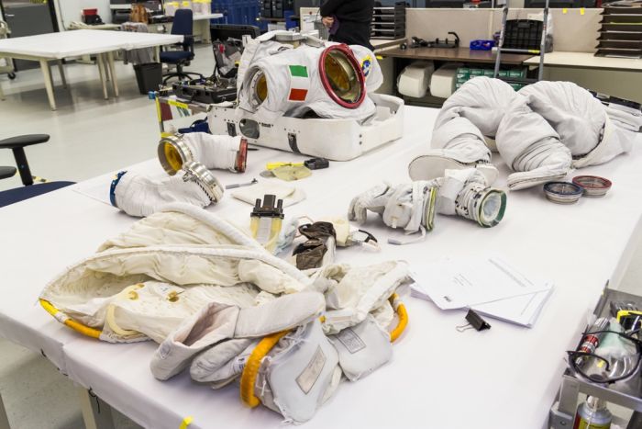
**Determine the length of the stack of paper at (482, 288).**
32 centimetres

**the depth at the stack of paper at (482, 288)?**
186 centimetres

